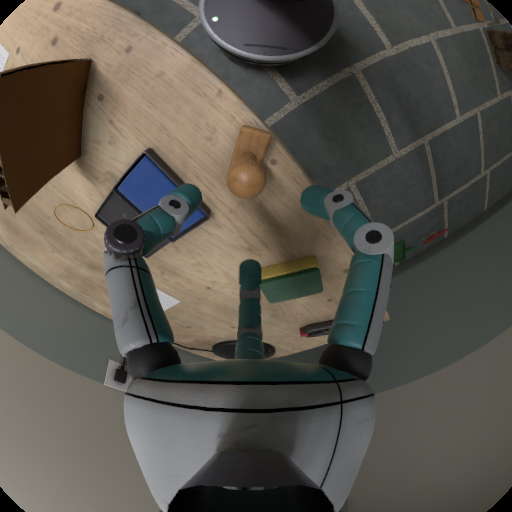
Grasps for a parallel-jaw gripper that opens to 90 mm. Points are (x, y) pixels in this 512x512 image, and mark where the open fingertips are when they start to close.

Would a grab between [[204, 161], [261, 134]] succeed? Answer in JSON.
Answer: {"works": false, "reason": "slips"}

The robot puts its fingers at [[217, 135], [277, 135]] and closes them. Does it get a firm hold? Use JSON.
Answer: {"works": false, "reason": "misses"}

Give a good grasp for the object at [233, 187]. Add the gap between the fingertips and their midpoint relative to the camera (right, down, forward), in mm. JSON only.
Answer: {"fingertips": [[216, 168], [277, 171]], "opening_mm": 51, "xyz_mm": [-8, -72, 163]}

